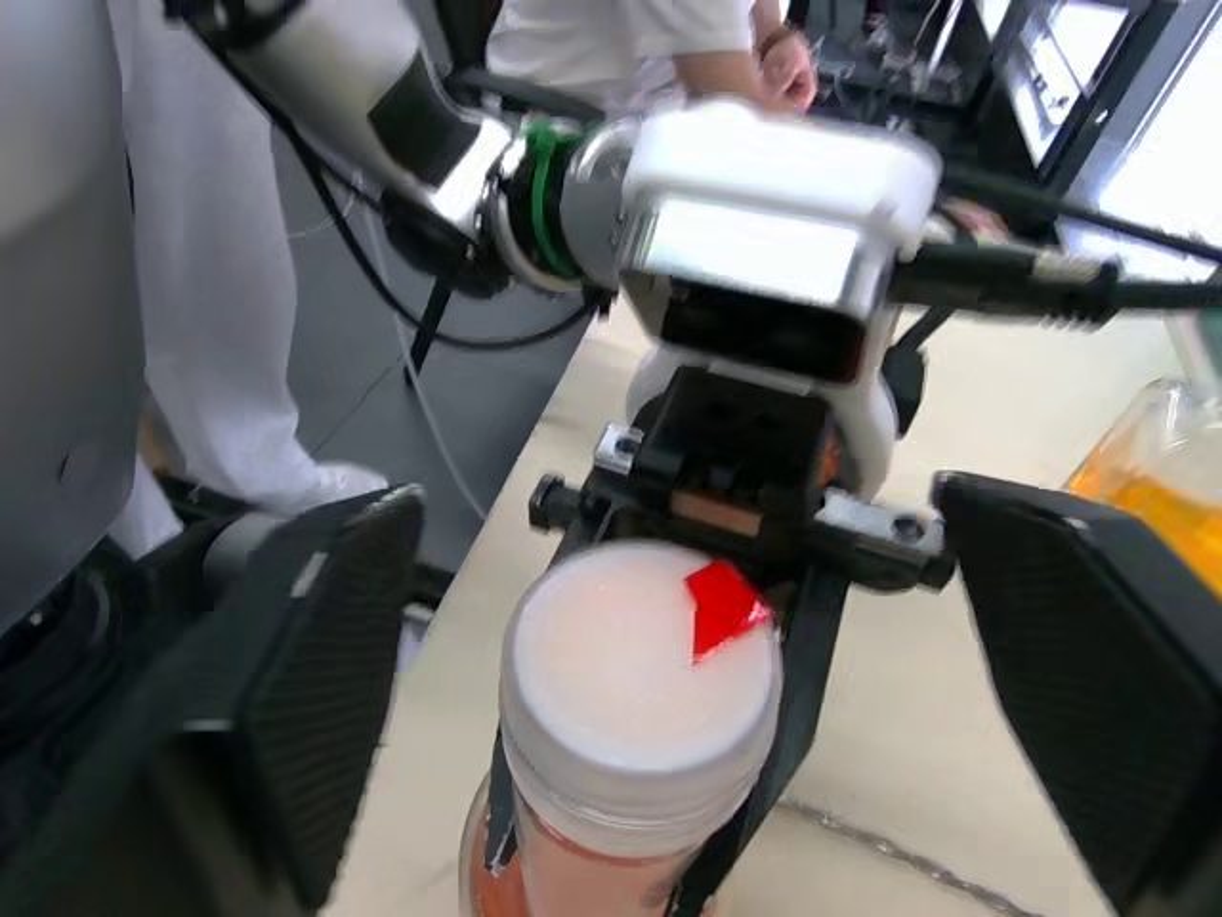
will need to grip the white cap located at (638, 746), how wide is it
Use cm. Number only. 3.7
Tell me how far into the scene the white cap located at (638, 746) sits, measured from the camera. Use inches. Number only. 3.6
